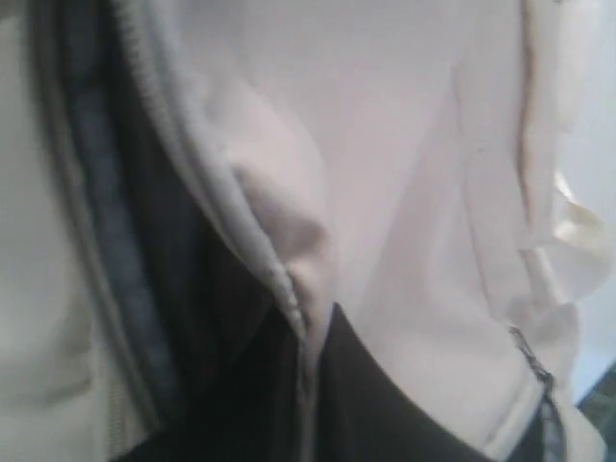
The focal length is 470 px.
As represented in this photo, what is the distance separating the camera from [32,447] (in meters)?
0.15

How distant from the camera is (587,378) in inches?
20.90

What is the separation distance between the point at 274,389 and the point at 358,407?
14mm

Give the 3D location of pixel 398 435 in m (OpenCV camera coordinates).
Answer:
(0.013, 0.031, 0.065)

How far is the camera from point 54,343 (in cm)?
15.0

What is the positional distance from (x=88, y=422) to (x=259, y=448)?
12.7 cm

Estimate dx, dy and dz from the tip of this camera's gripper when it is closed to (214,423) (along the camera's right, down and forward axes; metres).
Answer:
(-0.012, -0.003, -0.054)

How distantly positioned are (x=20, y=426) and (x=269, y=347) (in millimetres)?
115

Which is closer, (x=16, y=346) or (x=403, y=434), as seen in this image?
(x=403, y=434)

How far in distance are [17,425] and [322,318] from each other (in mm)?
118

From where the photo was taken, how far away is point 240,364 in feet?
0.28

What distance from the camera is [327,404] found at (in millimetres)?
78

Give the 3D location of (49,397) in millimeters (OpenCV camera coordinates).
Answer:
(-84, 61, 156)

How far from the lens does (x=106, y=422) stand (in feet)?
0.52

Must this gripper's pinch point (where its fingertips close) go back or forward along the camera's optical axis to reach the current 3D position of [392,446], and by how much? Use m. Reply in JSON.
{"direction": "back", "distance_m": 0.058}

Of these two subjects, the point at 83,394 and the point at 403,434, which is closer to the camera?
the point at 403,434

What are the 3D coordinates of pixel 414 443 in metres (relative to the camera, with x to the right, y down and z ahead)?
(0.014, 0.031, 0.063)

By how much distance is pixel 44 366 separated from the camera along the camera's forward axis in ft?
0.50

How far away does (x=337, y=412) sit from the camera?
0.235 ft

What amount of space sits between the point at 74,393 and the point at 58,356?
0.053 feet

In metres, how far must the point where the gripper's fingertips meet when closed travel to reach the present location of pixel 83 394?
0.09

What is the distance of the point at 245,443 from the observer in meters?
0.06
